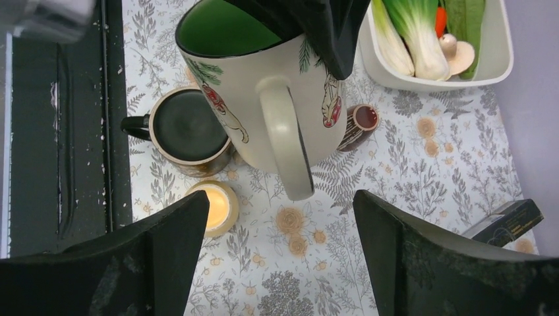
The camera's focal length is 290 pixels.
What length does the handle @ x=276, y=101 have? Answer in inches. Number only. 2.7
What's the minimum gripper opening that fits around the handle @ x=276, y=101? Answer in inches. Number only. 0.6
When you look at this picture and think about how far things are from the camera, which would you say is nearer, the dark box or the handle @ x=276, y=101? handle
